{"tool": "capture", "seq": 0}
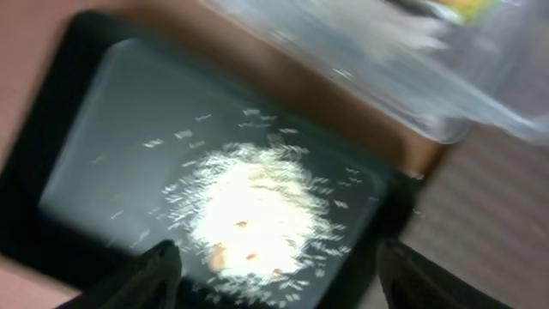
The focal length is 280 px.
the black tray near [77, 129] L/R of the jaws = left
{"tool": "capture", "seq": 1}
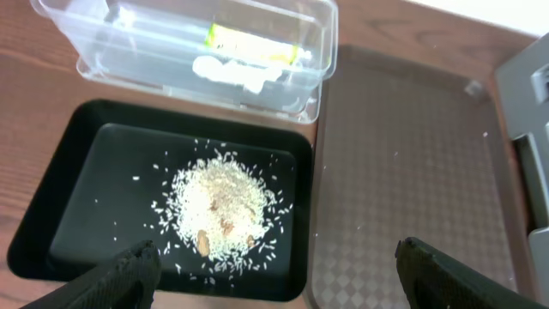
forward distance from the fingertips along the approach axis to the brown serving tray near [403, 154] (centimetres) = 29.2
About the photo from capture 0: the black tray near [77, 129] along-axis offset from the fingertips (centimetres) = 13.3
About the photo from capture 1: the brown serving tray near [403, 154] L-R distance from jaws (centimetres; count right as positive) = 18.4
